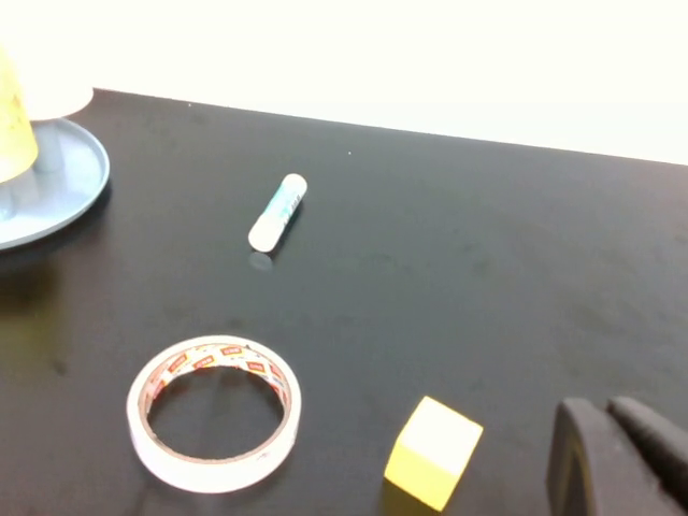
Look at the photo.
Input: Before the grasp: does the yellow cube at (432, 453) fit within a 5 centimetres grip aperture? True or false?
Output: true
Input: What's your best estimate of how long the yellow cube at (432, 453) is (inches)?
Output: 2.0 inches
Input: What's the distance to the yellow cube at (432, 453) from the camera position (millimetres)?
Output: 327 millimetres
